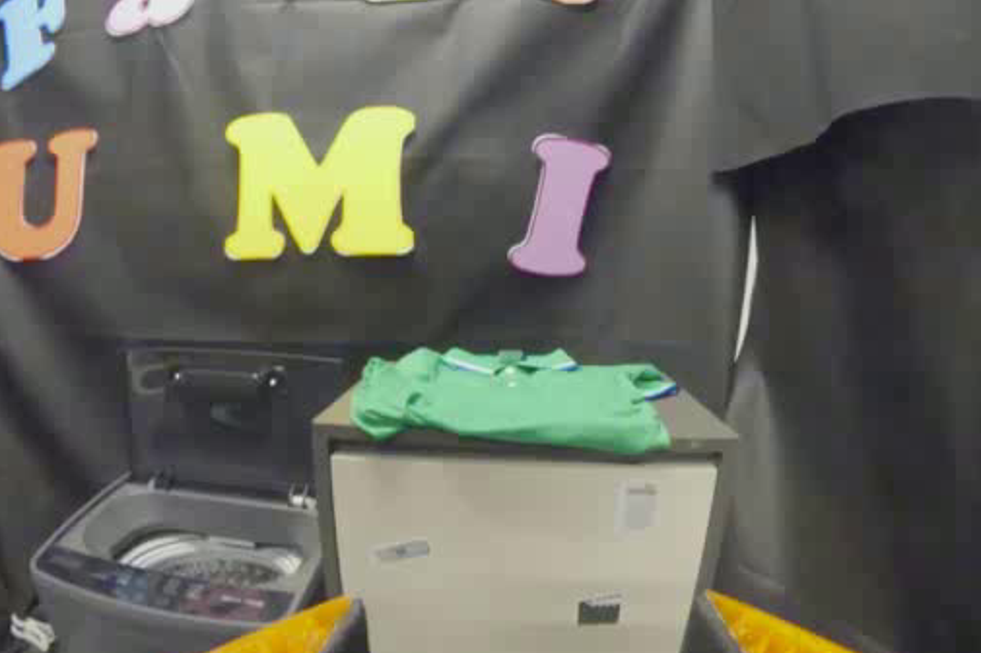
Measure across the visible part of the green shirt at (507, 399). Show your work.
Actual size ≈ 29.7 cm
Edge pixels: (352, 390), (660, 409)
Apparent size = √((660 − 352)² + (409 − 390)²) = 309 px
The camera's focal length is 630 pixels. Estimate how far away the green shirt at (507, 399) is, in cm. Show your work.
Depth = focal length × actual size ÷ apparent size = 630 × 29.7 ÷ 309 = 60.6 cm
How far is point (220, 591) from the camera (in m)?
0.597
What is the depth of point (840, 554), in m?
0.861
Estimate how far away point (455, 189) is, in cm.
107.7
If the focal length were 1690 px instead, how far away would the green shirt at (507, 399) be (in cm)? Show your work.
Depth = focal length × actual size ÷ apparent size = 1690 × 29.7 ÷ 309 = 162.4 cm
